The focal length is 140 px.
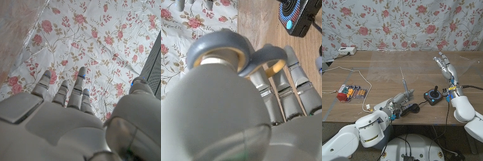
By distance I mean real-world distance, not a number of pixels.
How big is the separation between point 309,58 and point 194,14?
2.490 ft

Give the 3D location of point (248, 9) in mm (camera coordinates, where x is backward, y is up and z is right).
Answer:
(-661, 298, 36)

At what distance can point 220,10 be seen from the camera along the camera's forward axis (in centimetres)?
87.6

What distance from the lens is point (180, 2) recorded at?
31.5cm

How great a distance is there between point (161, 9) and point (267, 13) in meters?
0.608

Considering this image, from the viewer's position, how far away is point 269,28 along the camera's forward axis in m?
0.429

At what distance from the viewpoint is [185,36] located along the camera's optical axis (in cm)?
81.0

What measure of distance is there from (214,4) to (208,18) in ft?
0.277

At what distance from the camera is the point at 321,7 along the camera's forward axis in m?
0.231

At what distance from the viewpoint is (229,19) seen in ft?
2.901

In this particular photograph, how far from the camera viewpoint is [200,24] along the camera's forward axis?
850 mm

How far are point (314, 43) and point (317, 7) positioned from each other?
0.058 m

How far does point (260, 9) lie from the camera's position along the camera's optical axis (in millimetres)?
517

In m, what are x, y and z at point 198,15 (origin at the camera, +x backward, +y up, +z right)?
(-0.854, 0.326, -0.217)

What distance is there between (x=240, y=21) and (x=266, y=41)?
39.5 cm

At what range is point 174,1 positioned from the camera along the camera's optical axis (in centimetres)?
83.7

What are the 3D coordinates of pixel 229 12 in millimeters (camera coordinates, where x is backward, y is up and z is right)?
(-885, 369, -58)
